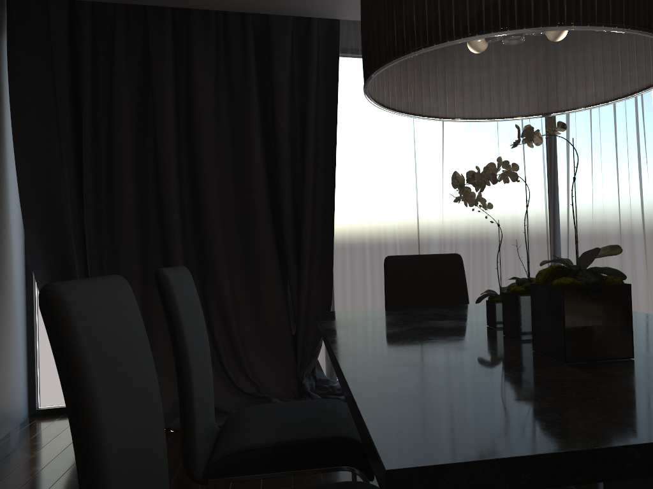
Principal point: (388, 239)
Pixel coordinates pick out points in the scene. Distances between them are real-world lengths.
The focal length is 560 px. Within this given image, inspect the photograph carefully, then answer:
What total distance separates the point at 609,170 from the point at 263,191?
2.87 meters

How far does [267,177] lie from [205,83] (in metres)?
0.72

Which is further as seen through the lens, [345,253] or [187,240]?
[345,253]

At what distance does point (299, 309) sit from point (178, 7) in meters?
2.14

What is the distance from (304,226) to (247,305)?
65cm

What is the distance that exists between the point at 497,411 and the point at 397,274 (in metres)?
1.73

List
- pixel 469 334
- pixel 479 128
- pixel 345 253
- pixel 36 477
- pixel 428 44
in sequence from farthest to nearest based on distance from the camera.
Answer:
pixel 479 128, pixel 345 253, pixel 36 477, pixel 469 334, pixel 428 44

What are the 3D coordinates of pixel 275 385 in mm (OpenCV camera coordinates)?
(-751, 980, 3745)

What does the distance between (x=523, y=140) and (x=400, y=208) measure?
3.08 meters

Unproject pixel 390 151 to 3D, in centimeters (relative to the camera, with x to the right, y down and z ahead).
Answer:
(2, -64, 414)

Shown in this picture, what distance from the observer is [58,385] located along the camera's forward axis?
3.66 metres

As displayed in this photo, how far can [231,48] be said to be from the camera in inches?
147

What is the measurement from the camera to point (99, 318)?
893 millimetres

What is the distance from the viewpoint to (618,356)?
43.9 inches

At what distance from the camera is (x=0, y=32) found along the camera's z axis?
331 centimetres

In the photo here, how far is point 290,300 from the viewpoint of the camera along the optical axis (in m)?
3.94

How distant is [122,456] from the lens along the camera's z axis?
2.82ft

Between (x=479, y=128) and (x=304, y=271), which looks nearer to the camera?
(x=304, y=271)

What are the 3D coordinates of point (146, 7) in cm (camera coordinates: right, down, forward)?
(-156, -150, 362)

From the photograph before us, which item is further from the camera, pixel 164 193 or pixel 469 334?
pixel 164 193

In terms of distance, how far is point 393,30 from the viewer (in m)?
1.24

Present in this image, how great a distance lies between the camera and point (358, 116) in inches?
161

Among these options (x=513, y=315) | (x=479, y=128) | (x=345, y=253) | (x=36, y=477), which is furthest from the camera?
(x=479, y=128)
